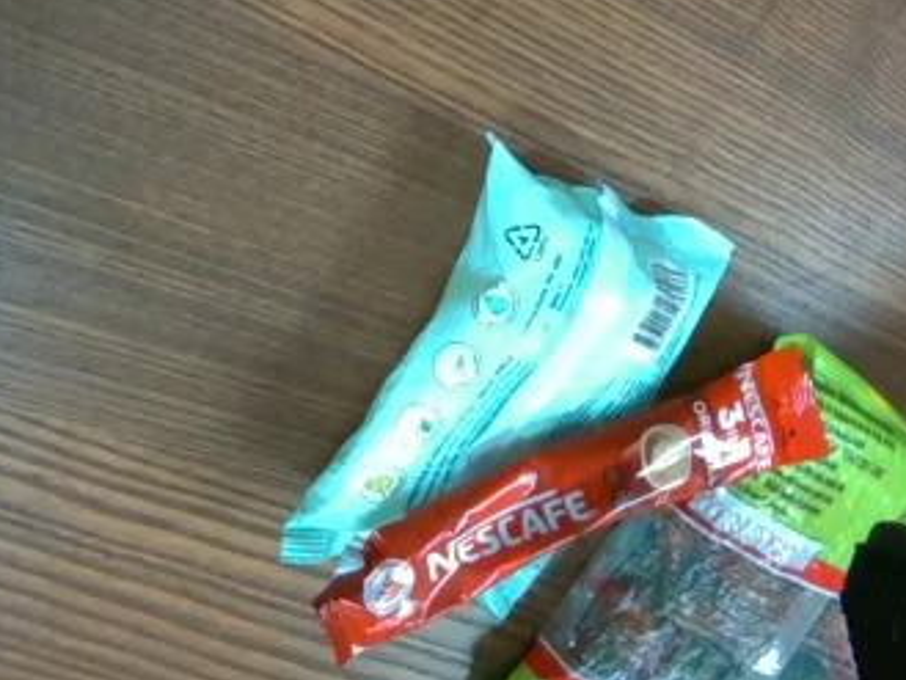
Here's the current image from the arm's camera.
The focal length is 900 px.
Prompt: If the robot must leave behind whichever item appears nearer the top of the photo, which of the teal packet at pixel (582,284) or the green packet at pixel (692,656) does it take?
1: the teal packet
2: the green packet
Response: 2

Prompt: Which is nearer to bumping into the top border of the picture: the green packet at pixel (692,656) or the barcode at pixel (667,279)?
1: the barcode
2: the green packet
Response: 1

